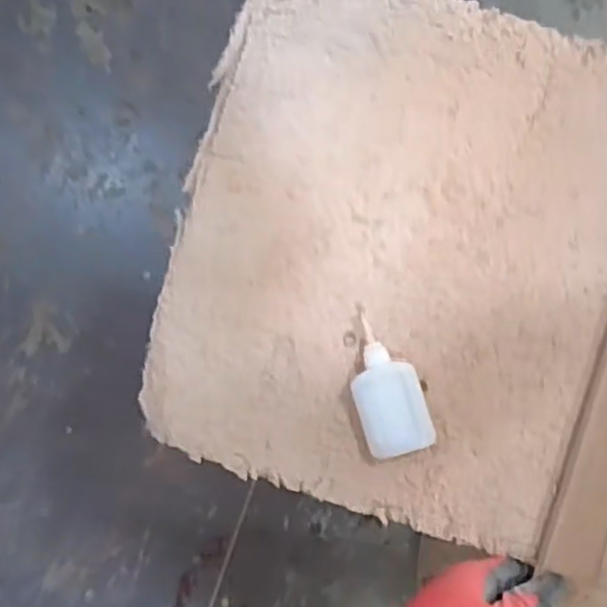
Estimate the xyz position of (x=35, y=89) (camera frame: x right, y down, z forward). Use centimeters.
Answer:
(-45.0, -35.7, 138.6)

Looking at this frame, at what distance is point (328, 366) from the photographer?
52.4 cm

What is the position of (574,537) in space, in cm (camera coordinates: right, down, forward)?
(18.8, 16.2, 48.7)

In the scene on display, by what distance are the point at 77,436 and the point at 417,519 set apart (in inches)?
38.92

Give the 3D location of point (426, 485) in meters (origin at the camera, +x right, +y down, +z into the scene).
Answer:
(0.087, 0.129, 0.512)

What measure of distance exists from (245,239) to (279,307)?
5.2 centimetres

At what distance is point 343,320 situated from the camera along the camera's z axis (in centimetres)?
52.4

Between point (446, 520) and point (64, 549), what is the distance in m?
1.036

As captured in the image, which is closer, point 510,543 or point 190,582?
point 510,543

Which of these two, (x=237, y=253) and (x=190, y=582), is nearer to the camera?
(x=237, y=253)

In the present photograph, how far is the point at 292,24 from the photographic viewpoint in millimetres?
541

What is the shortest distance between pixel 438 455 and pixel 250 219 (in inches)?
8.32

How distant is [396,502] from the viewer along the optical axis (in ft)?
1.703

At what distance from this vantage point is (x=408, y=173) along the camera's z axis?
52.1 cm

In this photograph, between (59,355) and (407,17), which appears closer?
(407,17)

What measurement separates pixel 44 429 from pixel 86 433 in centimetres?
7.5

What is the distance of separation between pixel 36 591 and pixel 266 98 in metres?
1.154

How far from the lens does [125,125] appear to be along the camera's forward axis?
4.576 feet

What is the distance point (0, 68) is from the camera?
1415 millimetres

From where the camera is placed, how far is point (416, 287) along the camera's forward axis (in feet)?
1.697

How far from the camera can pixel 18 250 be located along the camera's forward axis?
4.602ft
